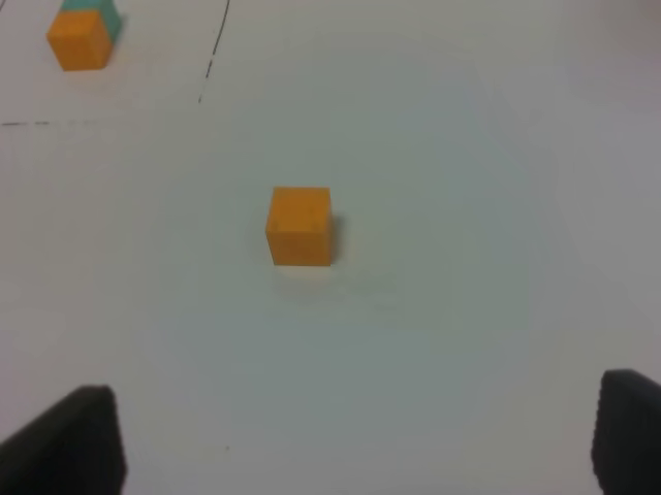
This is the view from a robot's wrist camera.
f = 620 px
- How far ahead of your fingertips is the orange cube, counting only the way the gripper faces? Tell me briefly.
- Roughly 288 millimeters.
- Sideways distance, fingertips to the orange cube? Tell me briefly.
- About 22 millimeters to the left.
